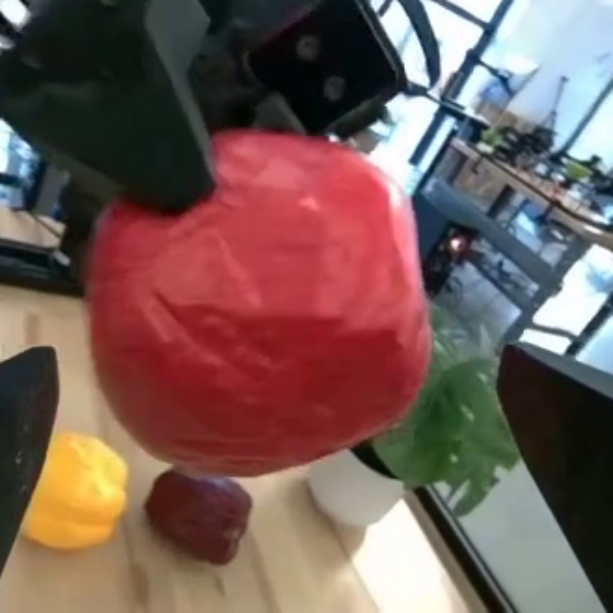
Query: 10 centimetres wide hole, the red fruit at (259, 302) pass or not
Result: Yes.
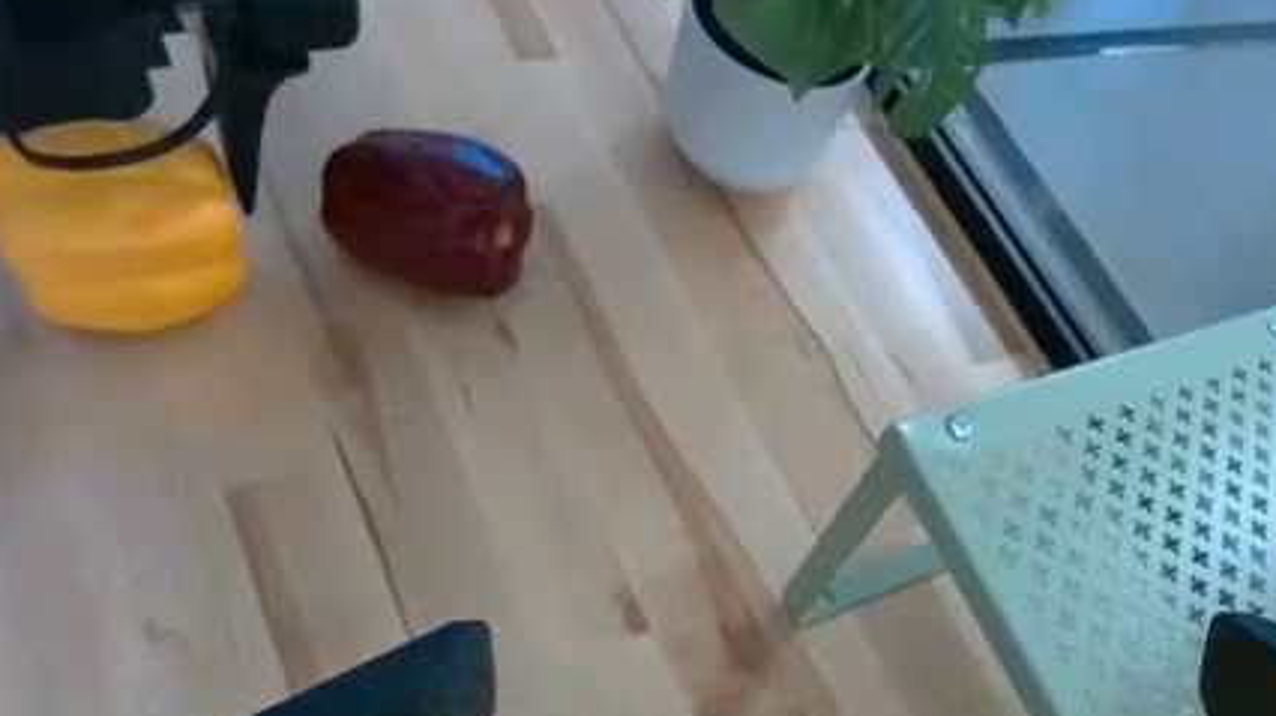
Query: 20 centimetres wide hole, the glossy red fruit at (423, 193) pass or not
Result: Yes.
